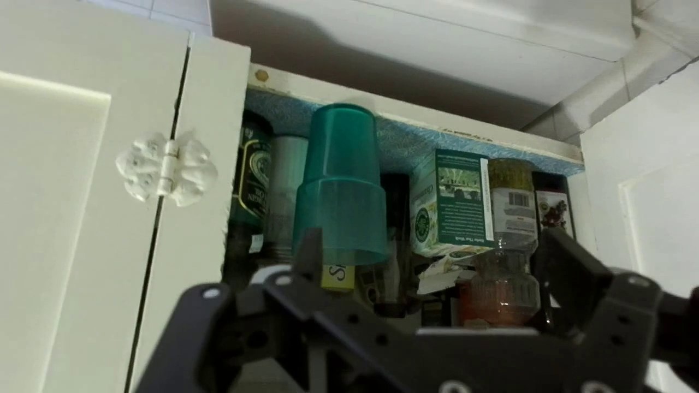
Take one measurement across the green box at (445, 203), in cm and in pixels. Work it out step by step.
True size ≈ 9.4 cm
Edges: (411, 205), (490, 202)
Apparent size = √((490 − 411)² + (205 − 202)²) = 79 px
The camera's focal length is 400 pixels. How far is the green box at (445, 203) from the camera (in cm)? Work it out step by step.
Distance = focal length × true size / apparent size = 400 × 9.4 / 79 = 47.6 cm
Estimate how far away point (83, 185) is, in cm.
26.5
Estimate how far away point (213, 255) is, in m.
0.28
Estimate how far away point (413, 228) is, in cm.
49.6
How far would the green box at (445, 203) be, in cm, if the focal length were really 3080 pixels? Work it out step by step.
Distance = focal length × true size / apparent size = 3080 × 9.4 / 79 = 366.5 cm
